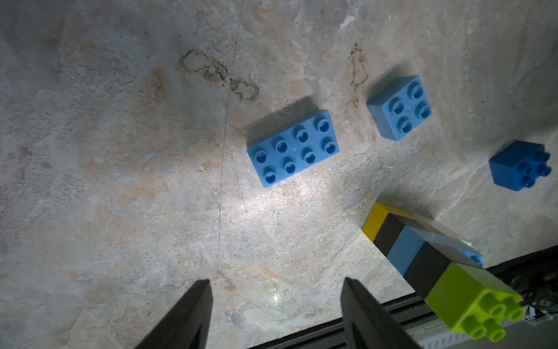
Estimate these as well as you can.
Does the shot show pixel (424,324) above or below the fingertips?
below
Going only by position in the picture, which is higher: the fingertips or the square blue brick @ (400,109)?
the square blue brick @ (400,109)
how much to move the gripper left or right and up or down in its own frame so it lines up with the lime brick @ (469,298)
right: 11.4 centimeters; down: 2.3 centimeters
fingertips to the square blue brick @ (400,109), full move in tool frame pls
right: 9.0 centimeters; up: 6.5 centimeters; forward: 8.5 centimeters
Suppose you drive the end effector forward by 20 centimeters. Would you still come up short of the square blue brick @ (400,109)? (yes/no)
no
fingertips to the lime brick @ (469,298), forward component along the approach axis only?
about 1.0 centimeters
